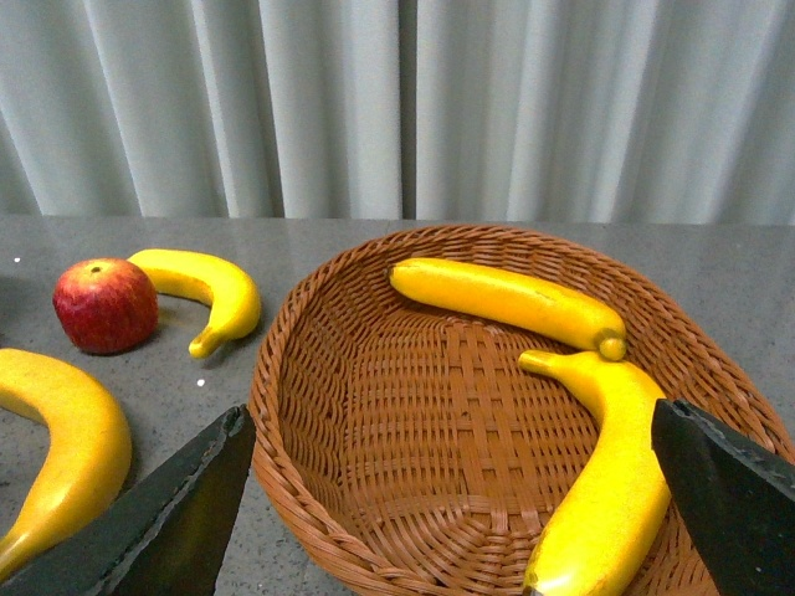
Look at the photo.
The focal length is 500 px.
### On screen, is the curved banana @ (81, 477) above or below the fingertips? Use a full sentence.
In the photo, the curved banana @ (81, 477) is below the fingertips.

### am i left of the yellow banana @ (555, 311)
yep

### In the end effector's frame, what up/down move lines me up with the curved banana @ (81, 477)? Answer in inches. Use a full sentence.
The up/down offset of the curved banana @ (81, 477) from the tool axis, in the gripper's frame, is 4.8 in down.

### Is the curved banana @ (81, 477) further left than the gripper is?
yep

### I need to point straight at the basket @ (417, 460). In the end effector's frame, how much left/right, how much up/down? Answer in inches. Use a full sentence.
To center the basket @ (417, 460) on the tool axis, the gripper moves 0.1 in right and 5.7 in down.

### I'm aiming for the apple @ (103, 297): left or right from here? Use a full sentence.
Relative to the end effector, the apple @ (103, 297) falls on the left.

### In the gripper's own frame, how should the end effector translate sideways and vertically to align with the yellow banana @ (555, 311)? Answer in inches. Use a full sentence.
The alignment correction needed for the yellow banana @ (555, 311) in the end effector's frame is 4.0 in right and 4.2 in down.

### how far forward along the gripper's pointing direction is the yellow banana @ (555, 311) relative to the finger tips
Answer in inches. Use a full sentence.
Along the tool axis, the yellow banana @ (555, 311) sits beyond the tool tip by 8.7 in.

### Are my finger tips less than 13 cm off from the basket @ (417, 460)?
nope

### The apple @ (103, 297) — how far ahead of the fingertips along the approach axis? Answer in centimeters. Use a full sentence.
In the pointing direction, the distance still to close between the jaws and the apple @ (103, 297) is 24.0 cm.

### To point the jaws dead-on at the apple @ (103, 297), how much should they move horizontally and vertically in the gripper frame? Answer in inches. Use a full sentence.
Aligning the claw with the apple @ (103, 297) in the gripper frame takes 8.9 in left and 4.2 in down.

